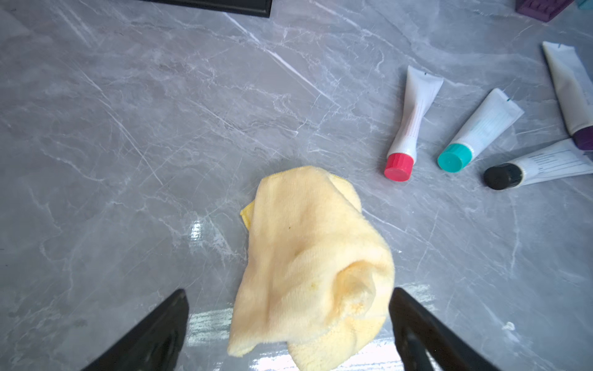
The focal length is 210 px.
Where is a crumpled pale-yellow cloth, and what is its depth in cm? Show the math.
Position in the image: (308, 257)
Opposite edges: (247, 262), (394, 277)
Size in pixels = √((394 − 247)² + (277 − 262)²) = 148 px
True size ≈ 13.6 cm
Depth = focal length × true size / size in pixels = 210 × 13.6 / 148 = 19.3 cm
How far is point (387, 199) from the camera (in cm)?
25.0
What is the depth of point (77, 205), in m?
0.226
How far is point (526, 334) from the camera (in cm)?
21.7
